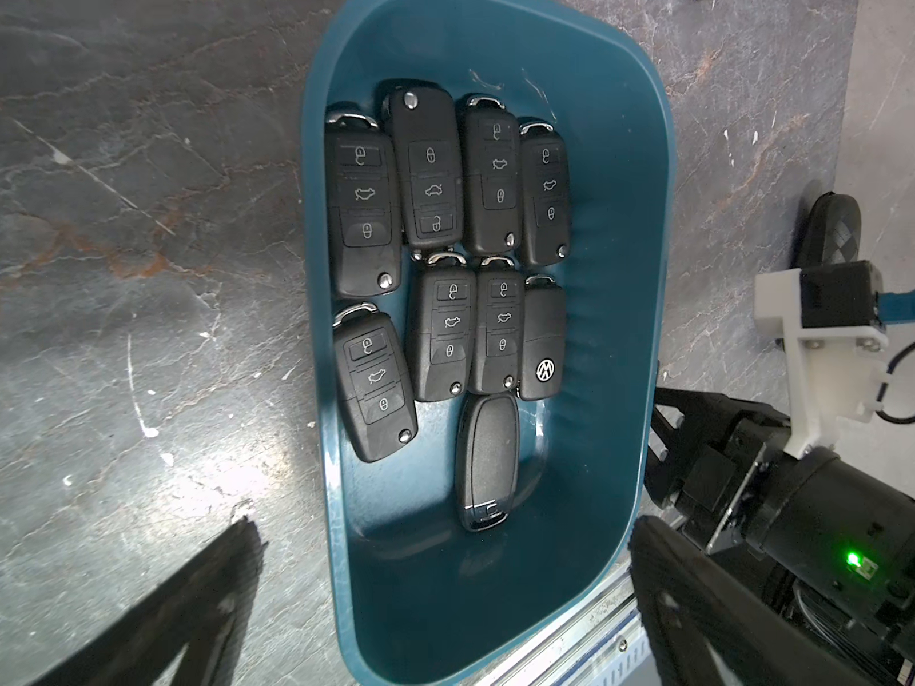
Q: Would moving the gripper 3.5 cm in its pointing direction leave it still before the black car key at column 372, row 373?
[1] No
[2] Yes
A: 2
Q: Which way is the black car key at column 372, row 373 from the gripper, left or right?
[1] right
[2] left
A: 2
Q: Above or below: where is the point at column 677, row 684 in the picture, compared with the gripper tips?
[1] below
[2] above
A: 1
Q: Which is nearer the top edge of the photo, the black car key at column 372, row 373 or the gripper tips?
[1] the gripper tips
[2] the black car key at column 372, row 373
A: 2
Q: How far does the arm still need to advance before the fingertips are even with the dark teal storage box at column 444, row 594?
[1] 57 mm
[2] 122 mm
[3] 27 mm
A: 1
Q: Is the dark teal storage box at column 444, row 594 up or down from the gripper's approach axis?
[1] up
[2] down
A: 2
